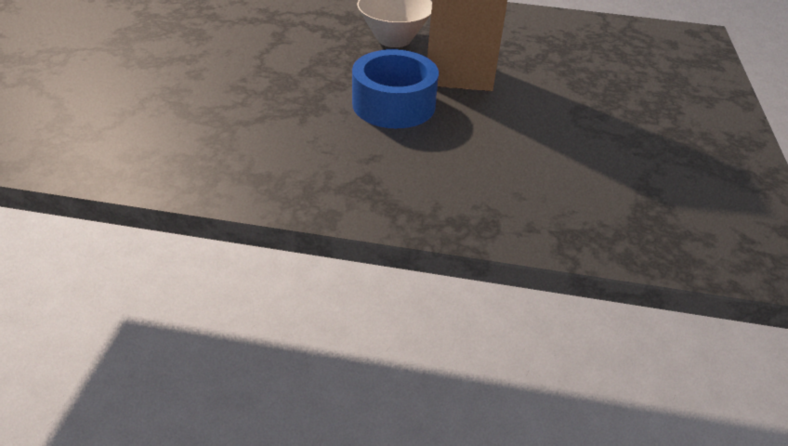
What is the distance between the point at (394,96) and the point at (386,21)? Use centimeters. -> Roughly 17.5 cm.
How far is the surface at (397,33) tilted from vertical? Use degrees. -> Roughly 30 degrees.
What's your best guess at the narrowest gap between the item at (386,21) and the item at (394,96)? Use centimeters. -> Roughly 6.9 cm.
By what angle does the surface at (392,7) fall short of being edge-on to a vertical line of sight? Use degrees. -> Roughly 30 degrees.
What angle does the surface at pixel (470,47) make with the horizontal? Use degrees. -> Roughly 90 degrees.
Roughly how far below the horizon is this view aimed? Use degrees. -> Roughly 42 degrees.
